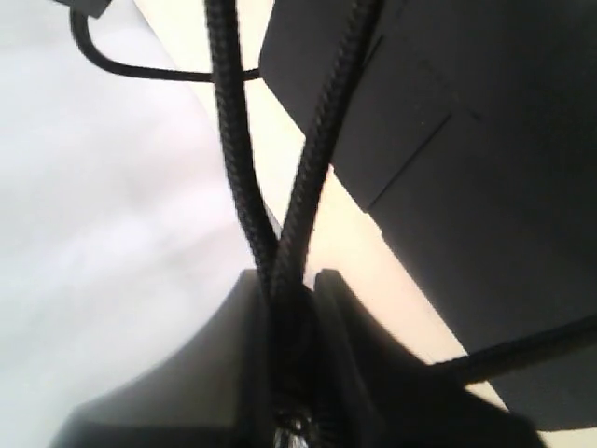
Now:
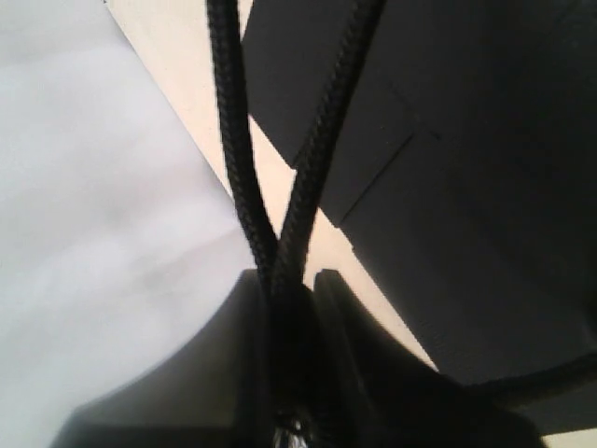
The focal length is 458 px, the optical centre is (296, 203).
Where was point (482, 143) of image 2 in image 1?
[524, 124]
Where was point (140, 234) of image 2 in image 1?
[161, 215]
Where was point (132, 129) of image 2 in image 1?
[154, 109]
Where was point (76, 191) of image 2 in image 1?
[98, 170]
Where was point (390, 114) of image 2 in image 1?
[425, 93]
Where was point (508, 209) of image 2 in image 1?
[549, 194]
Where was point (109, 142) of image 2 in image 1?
[131, 122]
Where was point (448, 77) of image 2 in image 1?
[490, 53]
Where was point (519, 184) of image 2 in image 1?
[562, 167]
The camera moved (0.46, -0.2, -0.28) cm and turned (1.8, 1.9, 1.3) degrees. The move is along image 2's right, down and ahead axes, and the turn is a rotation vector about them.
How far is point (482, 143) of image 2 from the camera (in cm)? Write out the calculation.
Same point in image 1: (524, 124)
Lens distortion: small
Corrected for the turn = (524, 124) rotated by (-1.8, -1.9, -1.3) degrees = (503, 135)
Parallax in x = 503 - 482 = 21 px
Pixels from centre = 503 - 296 = 207 px
Depth = (focal length · move right - pixels from centre · move ahead) / parallax = (458 · 0.46 - 207 · (-0.28)) / 21 = (210.68 - (-57.96)) / 21 = 268.64 / 21 = 12.8 cm
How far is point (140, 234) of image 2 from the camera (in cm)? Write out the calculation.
Same point in image 1: (161, 215)
Lens distortion: small
Corrected for the turn = (161, 215) rotated by (-1.8, -1.9, -1.3) degrees = (145, 233)
Parallax in x = 145 - 140 = 5 px, too small to triangulate
Depth ≈ 44.1 cm
